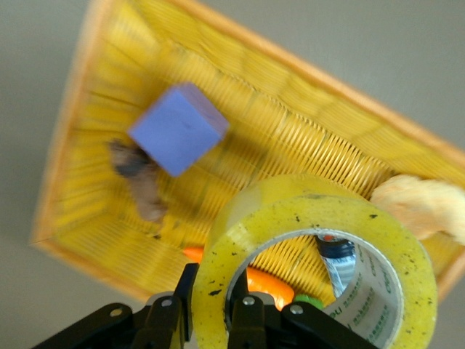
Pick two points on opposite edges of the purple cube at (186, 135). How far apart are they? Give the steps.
Actual size ≈ 6.0 cm
Opposite edges: (154, 103), (204, 153)
Size in pixels = √((204 - 154)² + (153 - 103)²) = 71 px
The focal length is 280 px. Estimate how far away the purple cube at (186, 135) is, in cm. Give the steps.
Depth = focal length × actual size / size in pixels = 280 × 6.0 / 71 = 23.7 cm
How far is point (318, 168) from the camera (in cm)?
30.4
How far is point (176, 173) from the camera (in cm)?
26.1
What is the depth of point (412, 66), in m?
0.273
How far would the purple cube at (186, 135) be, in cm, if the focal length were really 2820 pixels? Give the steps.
Depth = focal length × actual size / size in pixels = 2820 × 6.0 / 71 = 238.3 cm
